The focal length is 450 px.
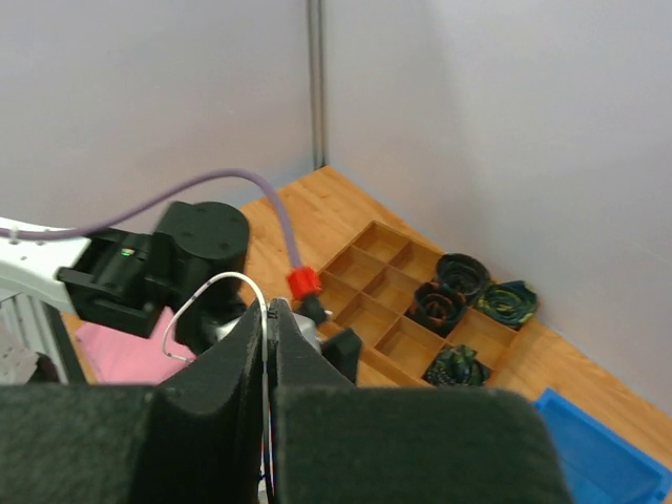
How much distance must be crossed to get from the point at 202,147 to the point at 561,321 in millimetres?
763

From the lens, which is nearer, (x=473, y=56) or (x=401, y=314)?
(x=473, y=56)

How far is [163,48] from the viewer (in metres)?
0.781

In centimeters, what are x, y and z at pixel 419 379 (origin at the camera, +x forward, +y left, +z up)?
(71.3, -12.6, -19.7)

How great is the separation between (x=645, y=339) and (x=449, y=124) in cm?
43.8

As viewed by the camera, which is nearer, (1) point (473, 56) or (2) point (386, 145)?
(1) point (473, 56)

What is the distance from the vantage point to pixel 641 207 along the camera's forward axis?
612mm

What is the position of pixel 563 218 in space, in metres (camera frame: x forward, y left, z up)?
(0.708, -0.336, 0.050)

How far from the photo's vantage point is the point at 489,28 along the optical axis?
660mm

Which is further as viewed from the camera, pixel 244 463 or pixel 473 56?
pixel 473 56

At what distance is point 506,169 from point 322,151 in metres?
0.528

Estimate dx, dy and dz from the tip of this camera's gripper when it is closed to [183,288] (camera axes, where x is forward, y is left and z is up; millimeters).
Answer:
(180, 93, -8)

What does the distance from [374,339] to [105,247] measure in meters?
0.534

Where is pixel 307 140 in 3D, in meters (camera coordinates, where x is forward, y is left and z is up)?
(1.121, 0.074, 0.278)

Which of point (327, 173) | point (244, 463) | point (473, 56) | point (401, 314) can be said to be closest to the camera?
point (244, 463)

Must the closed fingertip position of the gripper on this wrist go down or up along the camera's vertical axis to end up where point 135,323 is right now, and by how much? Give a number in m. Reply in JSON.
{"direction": "down", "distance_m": 0.040}

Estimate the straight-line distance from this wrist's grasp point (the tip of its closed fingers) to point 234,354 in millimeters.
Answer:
54

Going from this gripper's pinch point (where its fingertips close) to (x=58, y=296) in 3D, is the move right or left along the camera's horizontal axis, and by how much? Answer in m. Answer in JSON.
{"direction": "left", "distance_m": 0.210}

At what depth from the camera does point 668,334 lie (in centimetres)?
66.3

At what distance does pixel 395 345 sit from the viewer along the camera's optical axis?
2.613ft

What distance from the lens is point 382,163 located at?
99.4 cm

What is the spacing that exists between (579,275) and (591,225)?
0.305ft

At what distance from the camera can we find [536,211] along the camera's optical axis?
0.742 metres

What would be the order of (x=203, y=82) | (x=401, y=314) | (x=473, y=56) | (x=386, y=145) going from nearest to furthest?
(x=473, y=56), (x=401, y=314), (x=203, y=82), (x=386, y=145)

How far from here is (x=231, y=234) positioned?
0.324 meters

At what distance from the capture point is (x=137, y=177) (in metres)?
0.887

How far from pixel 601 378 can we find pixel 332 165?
0.726 meters
